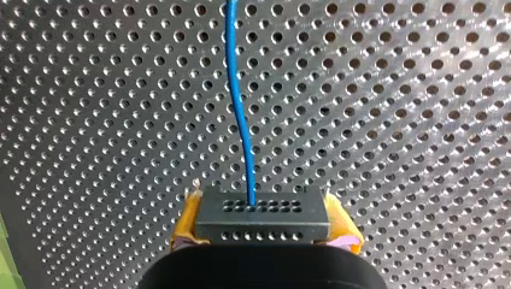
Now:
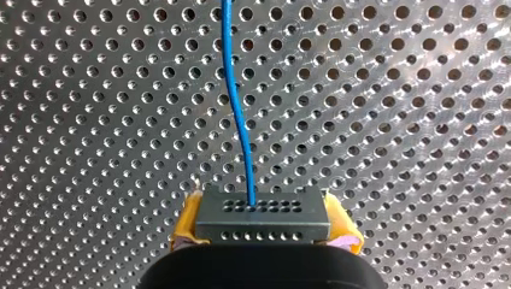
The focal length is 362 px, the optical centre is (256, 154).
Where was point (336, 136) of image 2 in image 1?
[354, 143]
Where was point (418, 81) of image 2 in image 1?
[427, 96]
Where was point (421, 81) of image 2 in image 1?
[430, 96]
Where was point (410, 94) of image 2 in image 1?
[420, 107]
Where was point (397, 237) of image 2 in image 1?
[407, 234]
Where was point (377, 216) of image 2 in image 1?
[389, 214]
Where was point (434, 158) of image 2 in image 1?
[441, 163]
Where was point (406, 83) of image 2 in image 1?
[417, 98]
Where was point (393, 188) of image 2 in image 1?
[404, 189]
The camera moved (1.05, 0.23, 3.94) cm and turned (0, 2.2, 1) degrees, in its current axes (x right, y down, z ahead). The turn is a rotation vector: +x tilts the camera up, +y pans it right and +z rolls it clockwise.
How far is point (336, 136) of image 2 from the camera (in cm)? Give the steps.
Match in image 1: (354, 143)
Lens distortion: small
With the camera's turn undone = (354, 143) rotated by (0, -2.2, -1) degrees = (339, 142)
Shift in y = 142 - 136 = 6 px, too small to triangulate
Estimated depth ≈ 27.8 cm
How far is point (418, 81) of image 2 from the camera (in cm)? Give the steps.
Match in image 1: (427, 96)
Lens distortion: small
With the camera's turn undone = (427, 96) rotated by (0, -2.2, -1) degrees = (409, 94)
Shift in y = 94 - 81 = 13 px
Pixels from centre = 94 - 154 = -60 px
Depth = (focal length · move down - pixels from centre · move ahead) / shift = (362 · 0.23 - (-60) · 3.94) / 13 = (83.26 - (-236.4)) / 13 = 319.66 / 13 = 24.6 cm
